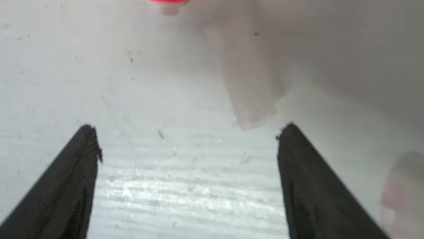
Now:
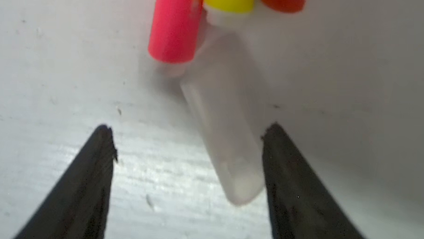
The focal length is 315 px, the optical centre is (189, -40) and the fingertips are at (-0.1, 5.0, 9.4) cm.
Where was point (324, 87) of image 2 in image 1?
[293, 9]
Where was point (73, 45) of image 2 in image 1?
[91, 10]
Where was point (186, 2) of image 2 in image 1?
out of view
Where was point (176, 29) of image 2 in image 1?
out of view
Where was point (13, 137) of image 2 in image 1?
[48, 97]
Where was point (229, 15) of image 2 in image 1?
out of view
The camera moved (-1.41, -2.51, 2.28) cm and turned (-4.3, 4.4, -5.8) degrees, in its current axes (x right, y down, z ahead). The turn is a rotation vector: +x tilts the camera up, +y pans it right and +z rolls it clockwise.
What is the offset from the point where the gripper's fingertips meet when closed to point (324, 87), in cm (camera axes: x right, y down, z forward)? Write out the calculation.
In image 1: (293, 9)
Lens distortion: small
Without the rotation = (293, 9) rotated by (4.3, -4.4, 5.8) degrees = (262, -7)
Shift in y = -7 - 87 = -94 px
Pixels from centre = -7 - (-40) = 33 px
Depth = (focal length * move down - pixels from centre * move ahead) / shift = (315 * (-2.51) - 33 * 2.28) / (-94) = (-790.65 - 75.24) / (-94) = -865.89 / (-94) = 9.2 cm
Right of the camera ≈ 4.0 cm
Down from the camera ≈ 3.5 cm
Offset = (right, down, depth) - fingertips = (4.0, 3.5, 9.2) - (-0.1, 5.0, 9.4) = (4.1, -1.5, -0.2) cm
Between the fingers? maybe
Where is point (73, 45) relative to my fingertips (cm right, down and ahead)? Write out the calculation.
In image 1: (91, 10)
Lens distortion: small
Without the rotation = (91, 10) rotated by (4.3, -4.4, 5.8) degrees = (61, -24)
Shift in y = -24 - 45 = -69 px
Pixels from centre = -24 - (-40) = 16 px
Depth = (focal length * move down - pixels from centre * move ahead) / shift = (315 * (-2.51) - 16 * 2.28) / (-69) = (-790.65 - 36.48) / (-69) = -827.13 / (-69) = 12.0 cm
Right of the camera ≈ -4.4 cm
Down from the camera ≈ 3.0 cm
Offset = (right, down, depth) - fingertips = (-4.4, 3.0, 12.0) - (-0.1, 5.0, 9.4) = (-4.3, -2.0, 2.6) cm
Between the fingers? no
